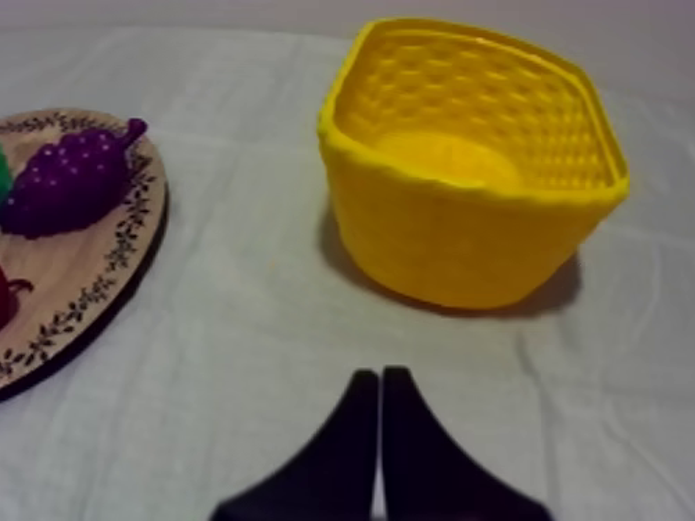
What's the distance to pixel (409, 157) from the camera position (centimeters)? 44.1 centimeters
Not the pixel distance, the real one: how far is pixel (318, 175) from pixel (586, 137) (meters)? 0.204 meters
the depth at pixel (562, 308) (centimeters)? 34.4 centimeters
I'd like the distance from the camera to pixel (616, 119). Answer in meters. 0.543 meters
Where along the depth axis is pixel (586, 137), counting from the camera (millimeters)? 346 millimeters
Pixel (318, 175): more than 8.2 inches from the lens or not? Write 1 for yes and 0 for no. 1
